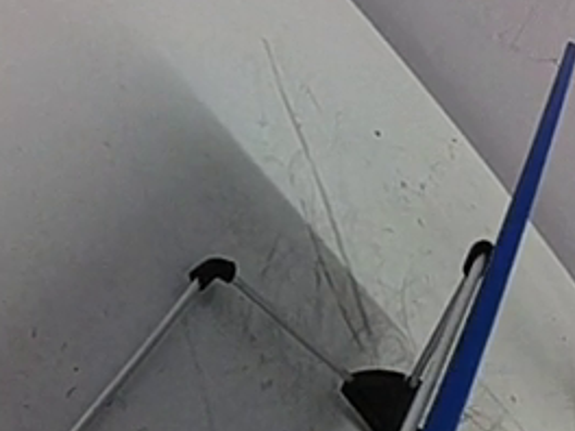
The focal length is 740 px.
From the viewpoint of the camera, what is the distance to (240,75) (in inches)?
19.74

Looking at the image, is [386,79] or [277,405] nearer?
[277,405]

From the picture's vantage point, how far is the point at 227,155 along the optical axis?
0.446 meters

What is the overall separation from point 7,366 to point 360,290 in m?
0.239

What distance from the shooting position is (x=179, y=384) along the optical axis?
0.336 metres

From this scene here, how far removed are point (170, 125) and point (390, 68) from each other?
29.5 centimetres

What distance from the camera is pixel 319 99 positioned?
0.551 metres

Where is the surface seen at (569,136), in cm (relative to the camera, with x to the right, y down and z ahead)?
(26.6, -7.9, 66.9)

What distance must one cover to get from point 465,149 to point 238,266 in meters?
0.345

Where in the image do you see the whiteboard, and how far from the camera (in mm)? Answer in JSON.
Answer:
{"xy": [445, 399], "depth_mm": 127}

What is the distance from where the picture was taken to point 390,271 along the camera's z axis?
0.491m

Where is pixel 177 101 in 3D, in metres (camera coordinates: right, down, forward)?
(-0.066, -0.069, 0.442)

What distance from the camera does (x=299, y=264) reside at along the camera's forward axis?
436mm

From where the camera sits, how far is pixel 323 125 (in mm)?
533

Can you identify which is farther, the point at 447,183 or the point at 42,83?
the point at 447,183

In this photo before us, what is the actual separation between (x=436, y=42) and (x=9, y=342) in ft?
1.734

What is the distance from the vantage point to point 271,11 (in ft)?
1.881
